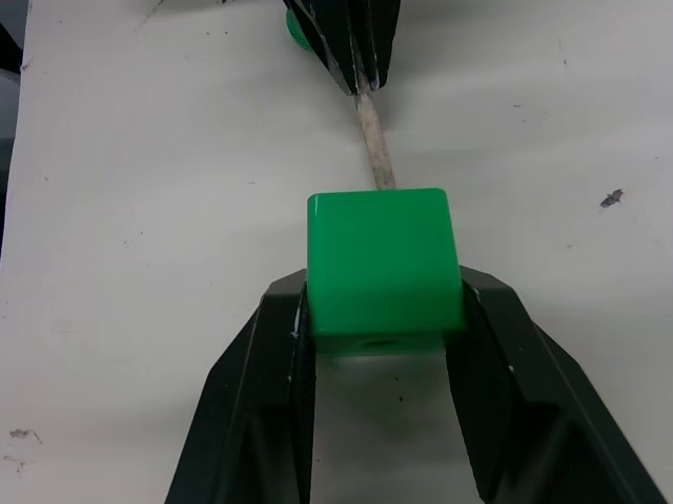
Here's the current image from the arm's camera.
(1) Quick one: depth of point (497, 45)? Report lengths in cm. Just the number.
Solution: 12.5
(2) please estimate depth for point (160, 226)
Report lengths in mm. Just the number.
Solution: 111
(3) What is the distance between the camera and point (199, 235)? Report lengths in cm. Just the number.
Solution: 10.9
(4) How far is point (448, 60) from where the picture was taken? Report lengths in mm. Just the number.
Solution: 124
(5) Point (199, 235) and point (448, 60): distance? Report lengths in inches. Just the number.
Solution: 3.5
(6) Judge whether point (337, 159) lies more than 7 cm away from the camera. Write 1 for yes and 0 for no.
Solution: 1
